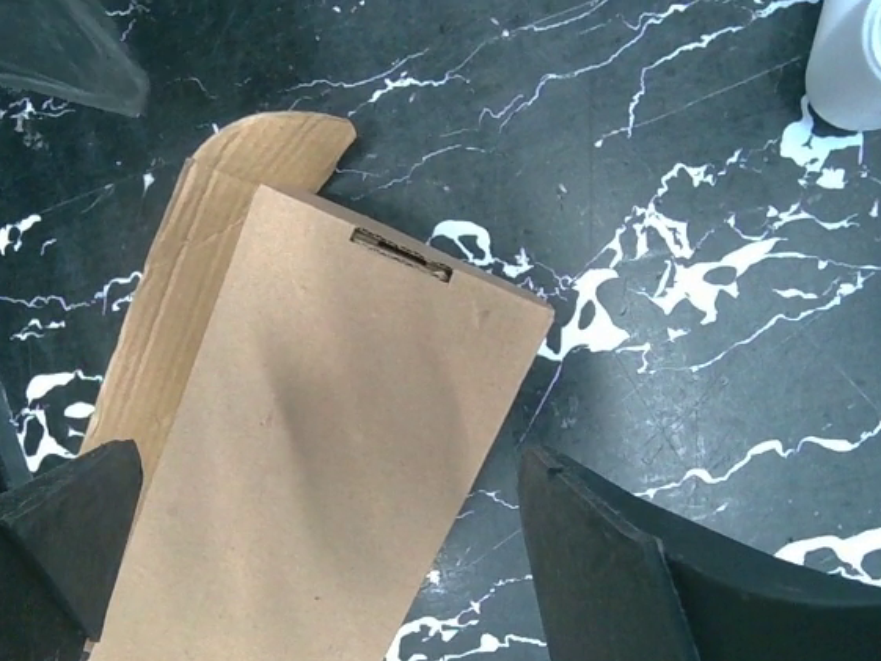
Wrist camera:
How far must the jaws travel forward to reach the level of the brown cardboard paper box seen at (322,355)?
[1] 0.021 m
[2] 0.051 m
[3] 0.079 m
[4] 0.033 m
[2] 0.051 m
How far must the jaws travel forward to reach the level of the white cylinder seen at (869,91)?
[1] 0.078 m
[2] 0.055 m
[1] 0.078 m
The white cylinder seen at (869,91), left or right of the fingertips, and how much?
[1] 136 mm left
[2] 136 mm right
[2] 136 mm right
